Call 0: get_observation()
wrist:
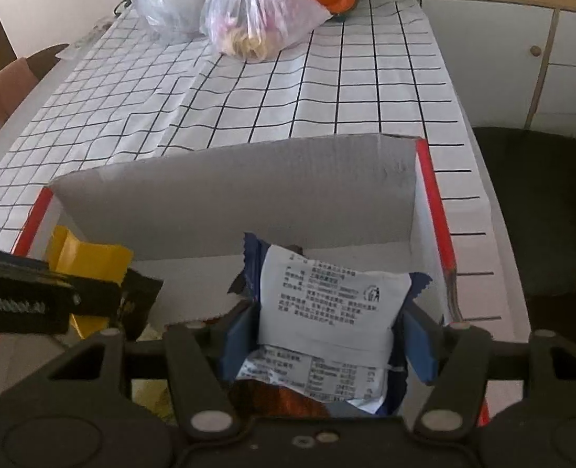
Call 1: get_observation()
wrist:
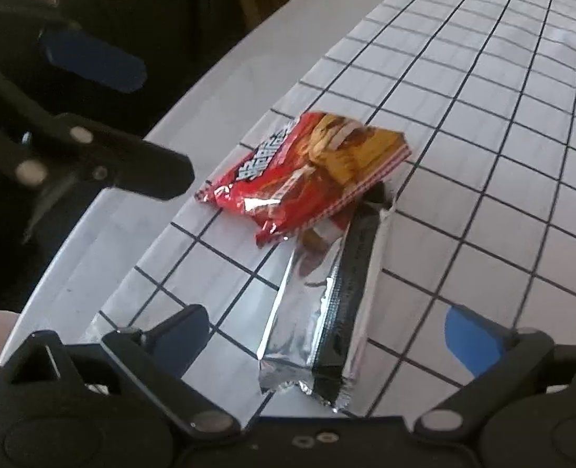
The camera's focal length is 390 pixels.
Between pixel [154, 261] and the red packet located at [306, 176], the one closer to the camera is the red packet located at [306, 176].
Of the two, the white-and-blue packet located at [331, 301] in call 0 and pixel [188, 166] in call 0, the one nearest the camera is the white-and-blue packet located at [331, 301] in call 0.
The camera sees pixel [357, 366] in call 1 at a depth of 6.7 inches.
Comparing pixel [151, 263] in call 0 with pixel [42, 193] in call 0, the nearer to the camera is pixel [42, 193] in call 0.
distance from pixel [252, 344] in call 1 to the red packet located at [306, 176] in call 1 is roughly 3.7 inches
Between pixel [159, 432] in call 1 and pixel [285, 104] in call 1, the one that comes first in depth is pixel [159, 432] in call 1.
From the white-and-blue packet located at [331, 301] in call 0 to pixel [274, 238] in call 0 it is 6.8 inches.
